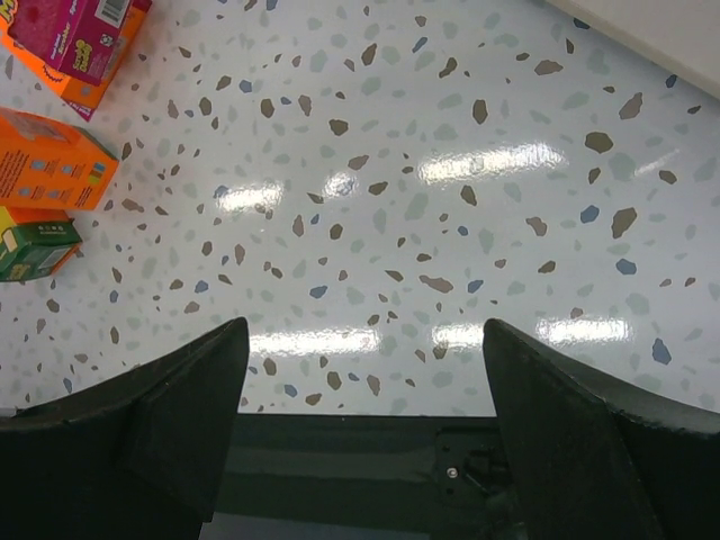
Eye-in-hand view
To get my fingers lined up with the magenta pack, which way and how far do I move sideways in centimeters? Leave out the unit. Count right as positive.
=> -26.3
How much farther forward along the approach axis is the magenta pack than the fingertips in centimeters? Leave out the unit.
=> 33.1
